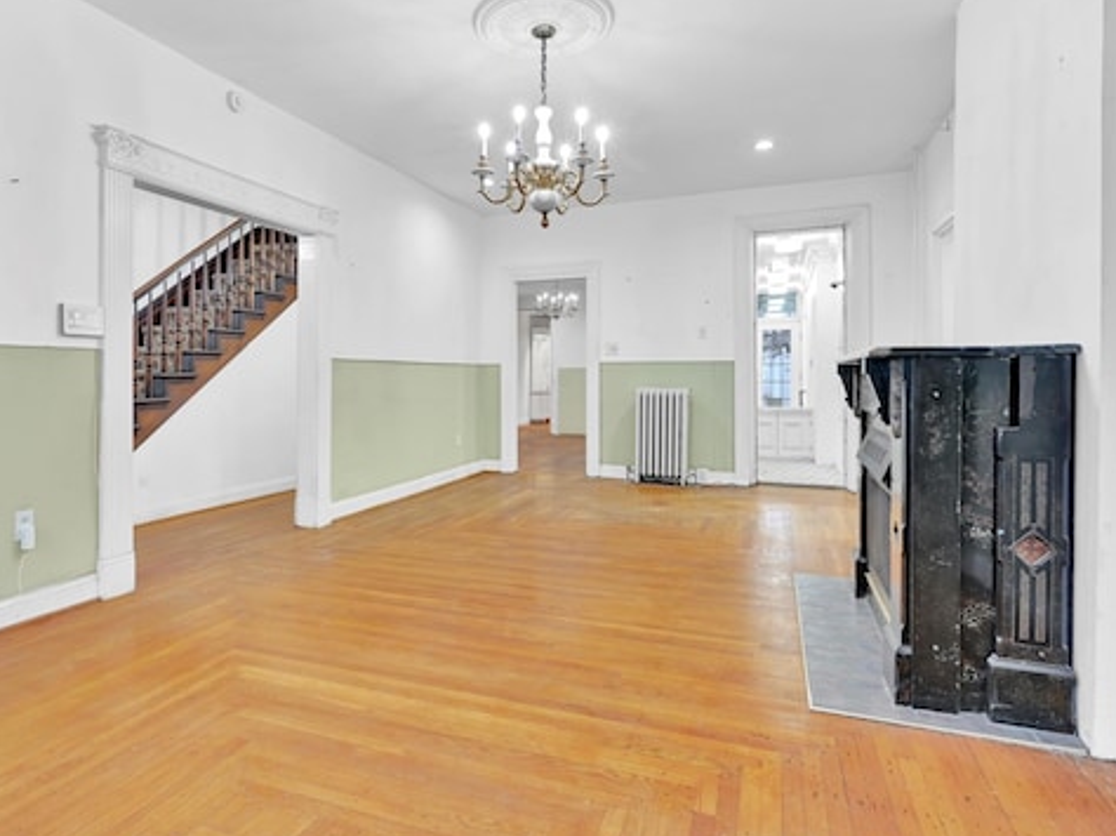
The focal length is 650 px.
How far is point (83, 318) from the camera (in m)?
3.059
